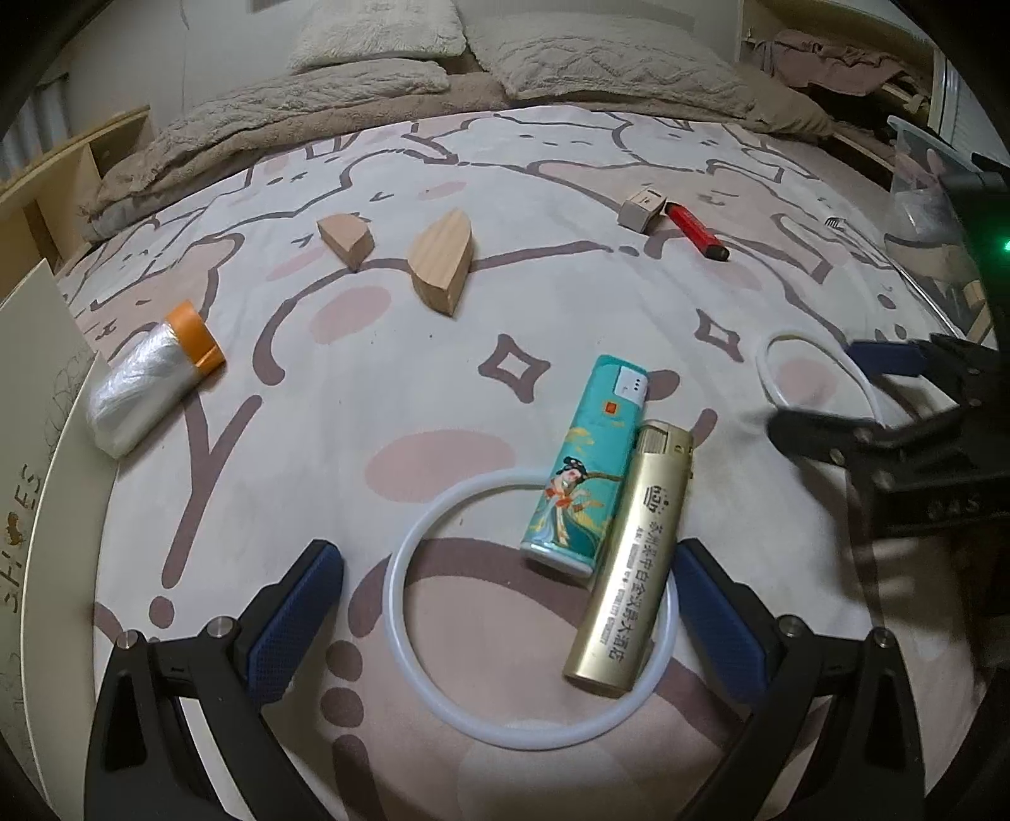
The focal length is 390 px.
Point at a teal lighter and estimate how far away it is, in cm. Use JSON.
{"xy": [573, 514], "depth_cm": 10.1}
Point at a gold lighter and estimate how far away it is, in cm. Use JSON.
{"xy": [605, 659], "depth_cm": 8.0}
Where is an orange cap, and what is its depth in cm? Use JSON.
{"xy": [197, 343], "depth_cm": 14.3}
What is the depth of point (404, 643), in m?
0.090
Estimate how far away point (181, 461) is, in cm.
12.9
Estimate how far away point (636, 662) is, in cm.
8.0
